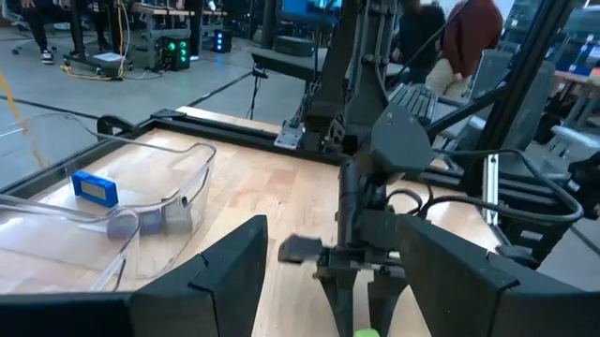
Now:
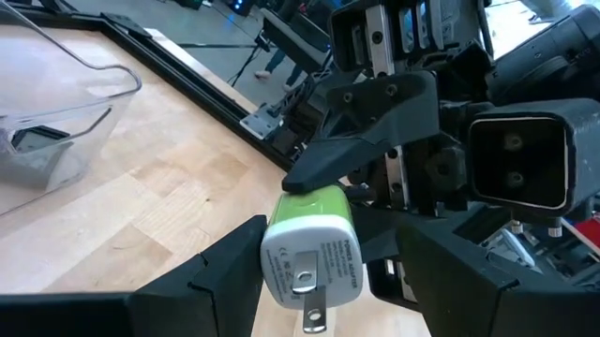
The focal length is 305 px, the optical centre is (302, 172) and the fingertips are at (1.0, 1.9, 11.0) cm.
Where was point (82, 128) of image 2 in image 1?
[196, 190]
